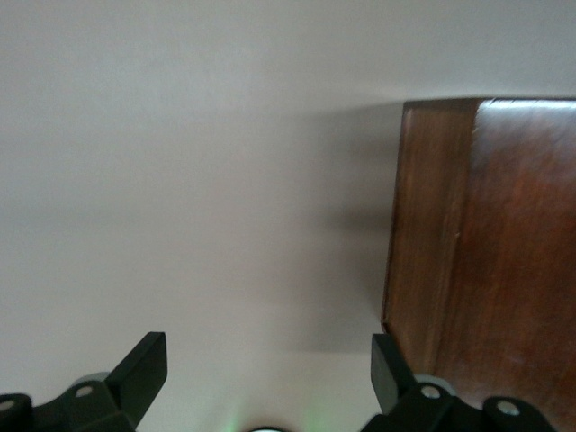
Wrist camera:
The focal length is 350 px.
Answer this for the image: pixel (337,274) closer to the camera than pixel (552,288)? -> Nope
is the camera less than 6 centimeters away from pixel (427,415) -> Nope
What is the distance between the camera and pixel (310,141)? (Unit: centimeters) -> 48.8 centimeters
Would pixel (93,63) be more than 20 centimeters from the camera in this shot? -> Yep
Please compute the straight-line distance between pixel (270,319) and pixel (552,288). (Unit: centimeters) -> 39.2 centimeters
